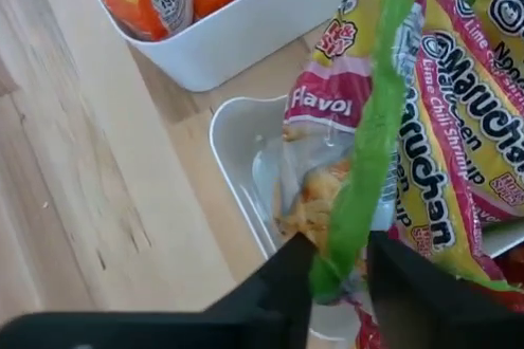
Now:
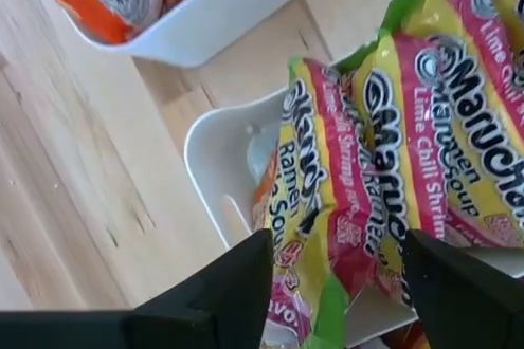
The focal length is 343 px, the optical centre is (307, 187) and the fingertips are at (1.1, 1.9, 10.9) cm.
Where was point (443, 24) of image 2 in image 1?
[435, 23]
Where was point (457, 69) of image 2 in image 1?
[450, 56]
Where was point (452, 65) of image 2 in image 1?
[446, 53]
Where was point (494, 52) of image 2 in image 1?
[478, 41]
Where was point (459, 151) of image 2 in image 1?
[461, 121]
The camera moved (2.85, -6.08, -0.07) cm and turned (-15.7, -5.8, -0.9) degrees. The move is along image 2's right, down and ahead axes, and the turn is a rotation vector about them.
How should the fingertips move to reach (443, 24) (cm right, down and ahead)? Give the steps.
Same point in image 1: (435, 23)
Lens distortion: small
Corrected for the turn = (435, 23) rotated by (15.7, 5.8, 0.9) degrees = (512, -124)
Disparity in y = -124 − 24 = -148 px
Pixels from centre = -124 − 187 = -311 px
Depth = (focal length × move down − pixels from centre × move ahead) ÷ disparity = (343 × (-6.08) − (-311) × (-0.07)) ÷ (-148) = (-2085.44 − 21.77) ÷ (-148) = -2107.21 ÷ (-148) = 14.2 cm
Right of the camera = (x − centre x) × depth ÷ focal length = (443 − 307) × 14.2 ÷ 343 = 5.6 cm
Down from the camera = (y − centre y) × depth ÷ focal length = (24 − 187) × 14.2 ÷ 343 = -6.7 cm
From the fingertips = (right, down, depth) − fingertips = (5.6, -6.7, 14.2) − (1.1, 1.9, 10.9) = (4.5, -8.6, 3.3) cm
Is that point where the fingertips would close? no
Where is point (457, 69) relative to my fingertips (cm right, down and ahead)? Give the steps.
Same point in image 1: (450, 56)
Lens distortion: small
Corrected for the turn = (450, 56) rotated by (15.7, 5.8, 0.9) degrees = (525, -76)
Disparity in y = -76 − 69 = -145 px
Pixels from centre = -76 − 187 = -263 px
Depth = (focal length × move down − pixels from centre × move ahead) ÷ disparity = (343 × (-6.08) − (-263) × (-0.07)) ÷ (-145) = (-2085.44 − 18.41) ÷ (-145) = -2103.85 ÷ (-145) = 14.5 cm
Right of the camera = (x − centre x) × depth ÷ focal length = (457 − 307) × 14.5 ÷ 343 = 6.3 cm
Down from the camera = (y − centre y) × depth ÷ focal length = (69 − 187) × 14.5 ÷ 343 = -5.0 cm
From the fingertips = (right, down, depth) − fingertips = (6.3, -5.0, 14.5) − (1.1, 1.9, 10.9) = (5.2, -6.9, 3.6) cm
Is that point where the fingertips would close? no
